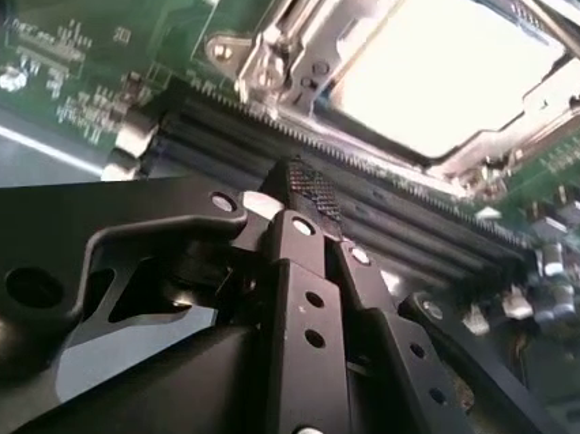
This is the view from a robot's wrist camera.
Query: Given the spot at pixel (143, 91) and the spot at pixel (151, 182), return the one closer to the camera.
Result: the spot at pixel (151, 182)
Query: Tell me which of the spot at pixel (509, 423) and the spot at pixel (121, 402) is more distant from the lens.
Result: the spot at pixel (509, 423)
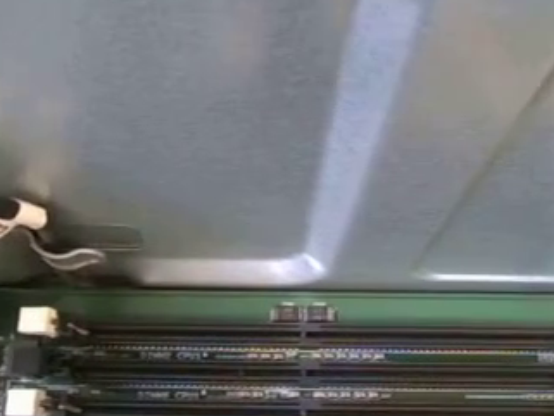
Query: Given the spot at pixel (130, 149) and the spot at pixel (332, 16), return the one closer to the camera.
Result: the spot at pixel (332, 16)
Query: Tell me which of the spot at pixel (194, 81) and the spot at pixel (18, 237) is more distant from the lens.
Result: the spot at pixel (18, 237)
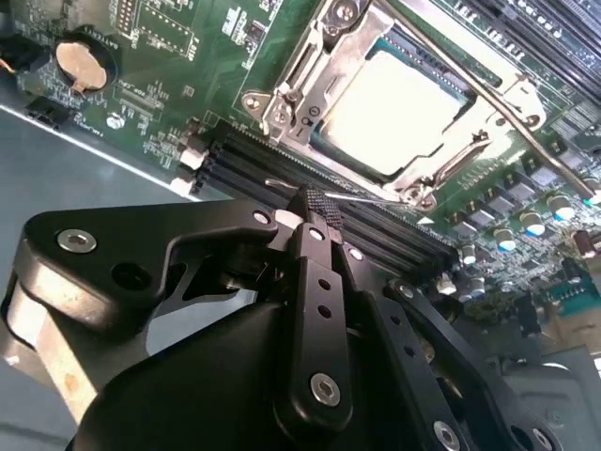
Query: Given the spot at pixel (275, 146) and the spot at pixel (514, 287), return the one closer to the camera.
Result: the spot at pixel (275, 146)
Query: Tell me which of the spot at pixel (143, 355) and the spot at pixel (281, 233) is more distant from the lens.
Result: the spot at pixel (281, 233)
